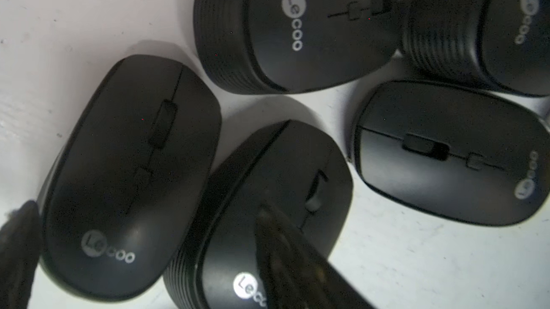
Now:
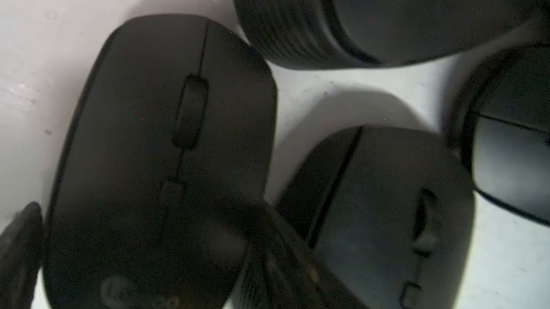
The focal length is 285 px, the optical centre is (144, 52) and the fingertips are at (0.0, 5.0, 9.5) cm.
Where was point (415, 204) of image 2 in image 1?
[311, 180]
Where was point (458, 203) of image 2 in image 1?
[341, 181]
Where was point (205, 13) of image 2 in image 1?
[177, 58]
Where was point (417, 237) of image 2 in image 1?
[308, 200]
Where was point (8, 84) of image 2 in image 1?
[32, 98]
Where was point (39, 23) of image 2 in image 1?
[59, 54]
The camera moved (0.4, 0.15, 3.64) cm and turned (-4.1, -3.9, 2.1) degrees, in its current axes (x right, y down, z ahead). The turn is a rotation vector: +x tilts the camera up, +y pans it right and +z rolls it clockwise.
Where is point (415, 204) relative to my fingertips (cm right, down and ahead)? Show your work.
Match in image 1: (311, 180)
Lens distortion: small
Corrected for the turn = (311, 180) rotated by (4.1, 3.9, -2.1) degrees = (337, 155)
Parallax in x = 337 - 415 = -78 px
Pixels from centre = 337 - 144 = 193 px
Depth = (focal length · move right - pixels from centre · move ahead) / parallax = (285 · 0.4 - 193 · 3.64) / (-78) = (114 - 702.52) / (-78) = -588.52 / (-78) = 7.5 cm
Right of the camera ≈ 7.2 cm
Down from the camera ≈ 3.8 cm
From the fingertips = (right, down, depth) - fingertips = (7.2, 3.8, 7.5) - (0.0, 5.0, 9.5) = (7.2, -1.2, -2.0) cm
Would closing now pinch that exact spot? no
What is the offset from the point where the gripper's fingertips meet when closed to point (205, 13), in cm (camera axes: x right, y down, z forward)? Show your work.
Match in image 1: (177, 58)
Lens distortion: small, but non-square pixels can throw off triangulation
Depth by eye ≈ 9.0 cm
Right of the camera = (x - centre x) · depth / focal length = (205 - 144) · 9.0 / 285 = 1.9 cm
Down from the camera = (y - centre y) · depth / focal length = (13 - 52) · 9.0 / 285 = -1.2 cm
From the fingertips = (right, down, depth) - fingertips = (1.9, -1.2, 9.0) - (0.0, 5.0, 9.5) = (1.9, -6.2, -0.5) cm
Would closing now pinch that exact spot? no
